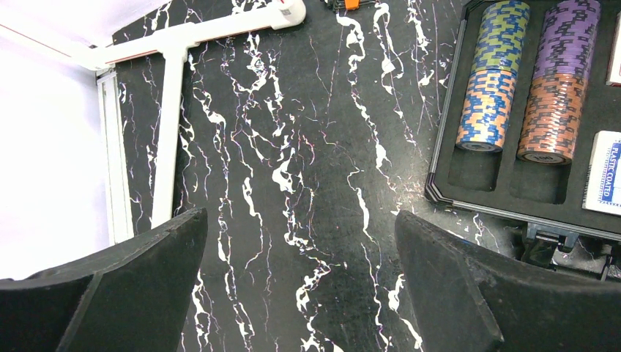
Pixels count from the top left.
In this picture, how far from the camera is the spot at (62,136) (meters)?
0.522 meters
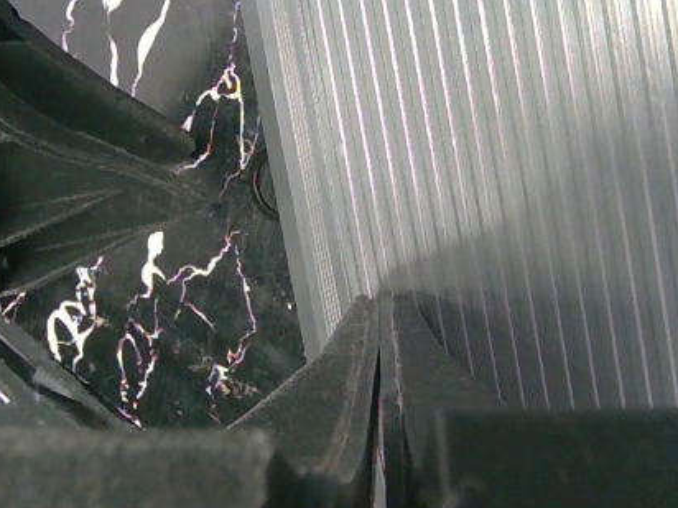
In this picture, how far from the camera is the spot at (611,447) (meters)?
0.033 meters
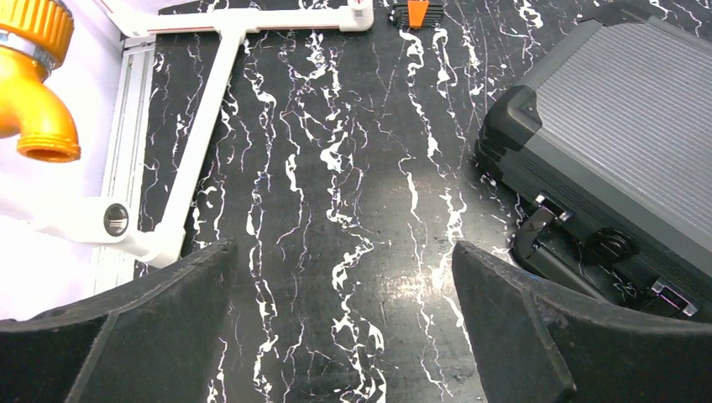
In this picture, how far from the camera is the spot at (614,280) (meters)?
0.365 meters
